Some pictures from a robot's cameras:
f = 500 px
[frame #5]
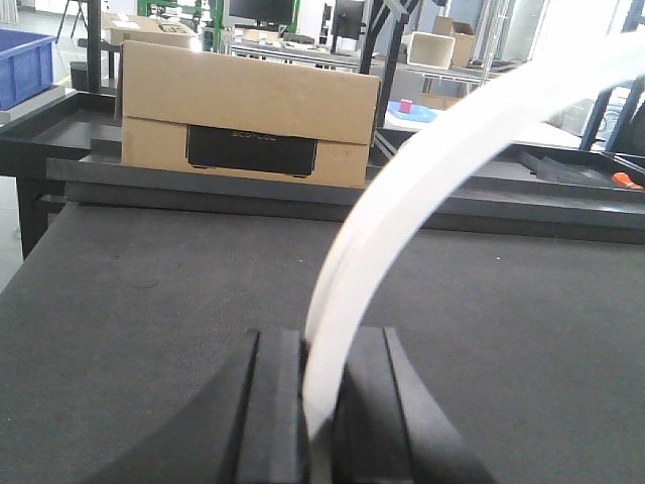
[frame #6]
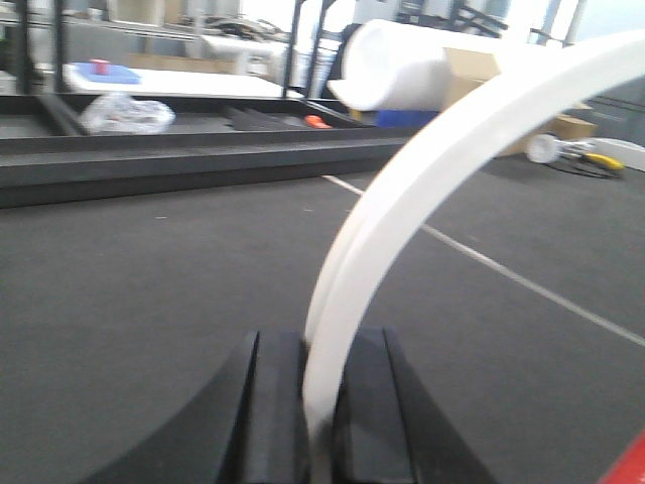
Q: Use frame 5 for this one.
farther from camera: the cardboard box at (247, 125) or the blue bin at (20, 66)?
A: blue bin
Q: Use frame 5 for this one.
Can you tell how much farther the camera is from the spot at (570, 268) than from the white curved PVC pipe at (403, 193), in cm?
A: 87.6
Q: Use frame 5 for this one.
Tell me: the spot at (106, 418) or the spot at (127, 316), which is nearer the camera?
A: spot at (106, 418)
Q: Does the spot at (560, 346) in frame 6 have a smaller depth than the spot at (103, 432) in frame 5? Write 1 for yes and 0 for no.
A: 0
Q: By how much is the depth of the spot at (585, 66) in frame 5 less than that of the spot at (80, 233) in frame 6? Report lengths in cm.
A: 74.7
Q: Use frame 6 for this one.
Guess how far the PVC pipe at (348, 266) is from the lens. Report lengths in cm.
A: 10.2
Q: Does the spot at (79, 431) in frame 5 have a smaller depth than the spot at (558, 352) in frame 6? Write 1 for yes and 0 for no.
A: 1
